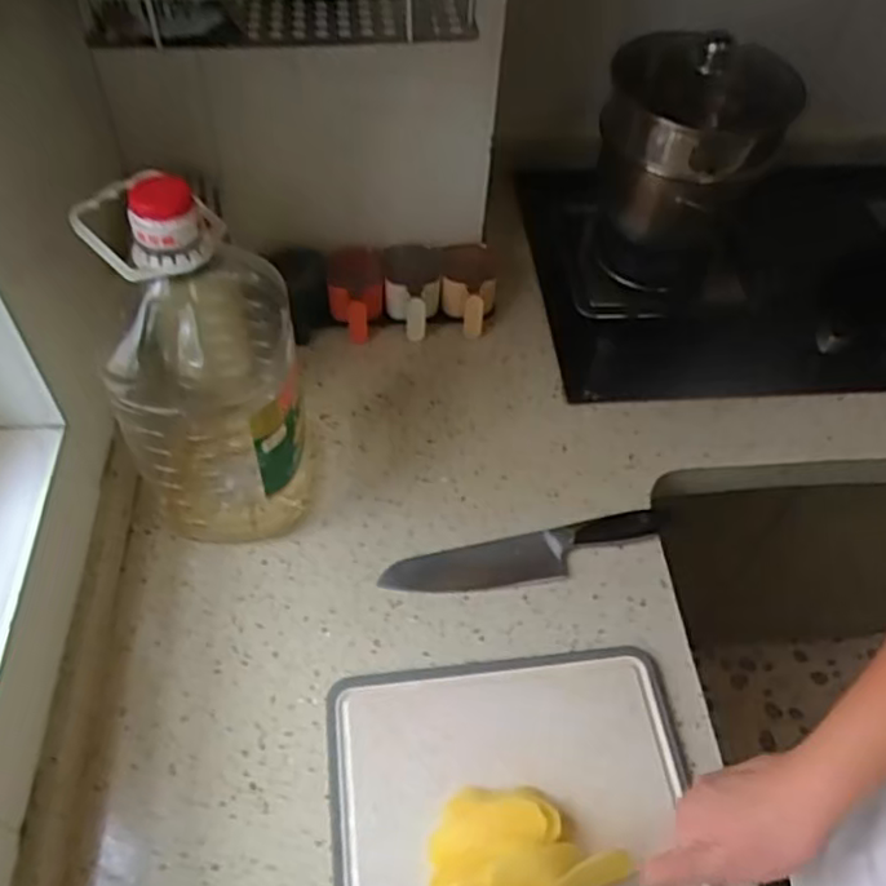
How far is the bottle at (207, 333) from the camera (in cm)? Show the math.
Endpoints: (160, 170), (238, 541)
Real span ≈ 32.1 cm
Span in the image = sqrt((238 - 160)^2 + (541 - 170)^2) = 379 px
Focal length ≈ 780 px
Depth = focal length * real span / span in the image = 780 * 32.1 / 379 = 66.1 cm
